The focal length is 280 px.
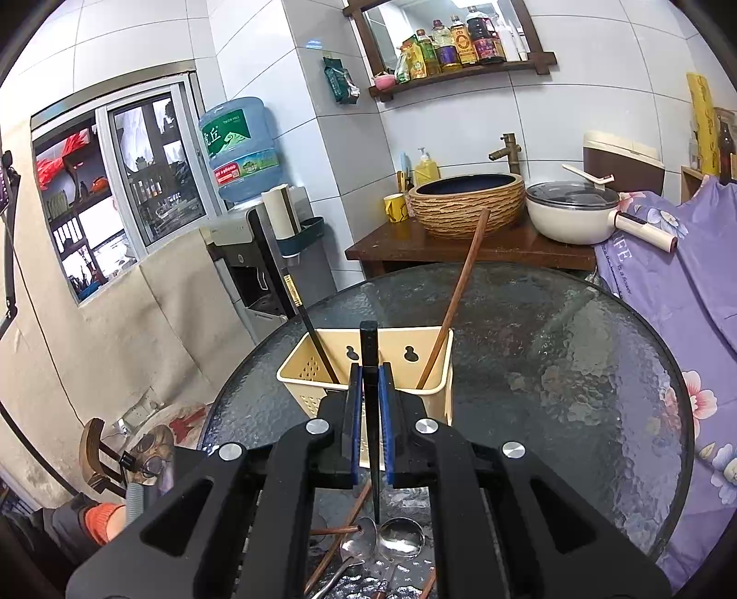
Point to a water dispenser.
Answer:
(240, 148)

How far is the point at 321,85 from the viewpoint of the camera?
0.802 m

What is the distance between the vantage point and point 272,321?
1.111m

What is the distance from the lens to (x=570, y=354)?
33.8cm

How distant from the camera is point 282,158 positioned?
0.996 metres

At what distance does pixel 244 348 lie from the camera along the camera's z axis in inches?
48.54

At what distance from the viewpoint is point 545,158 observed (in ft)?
2.692

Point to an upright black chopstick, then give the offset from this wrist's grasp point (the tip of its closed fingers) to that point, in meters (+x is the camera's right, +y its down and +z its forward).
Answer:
[369,350], offset (-0.001, -0.013, -0.006)

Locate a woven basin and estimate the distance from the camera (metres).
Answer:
(465,203), 0.704 metres

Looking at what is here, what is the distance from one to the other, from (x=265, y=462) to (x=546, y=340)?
0.440m

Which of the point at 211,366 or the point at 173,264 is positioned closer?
the point at 173,264

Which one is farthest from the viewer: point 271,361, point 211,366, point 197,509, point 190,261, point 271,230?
point 211,366

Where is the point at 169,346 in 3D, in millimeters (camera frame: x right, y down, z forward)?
(-808, 196, 937)

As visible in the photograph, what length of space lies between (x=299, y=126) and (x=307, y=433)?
3.469ft

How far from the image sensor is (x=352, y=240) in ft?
3.423

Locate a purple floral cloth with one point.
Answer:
(668,277)

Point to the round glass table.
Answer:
(553, 346)

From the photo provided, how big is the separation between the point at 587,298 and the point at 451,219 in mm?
438

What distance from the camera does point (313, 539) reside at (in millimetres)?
215

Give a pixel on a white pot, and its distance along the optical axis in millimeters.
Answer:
(571,212), 525 millimeters

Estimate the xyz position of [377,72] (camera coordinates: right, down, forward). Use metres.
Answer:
(0.037, -0.974, 0.942)

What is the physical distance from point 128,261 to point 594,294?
1.473 m

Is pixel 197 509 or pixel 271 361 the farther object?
pixel 271 361
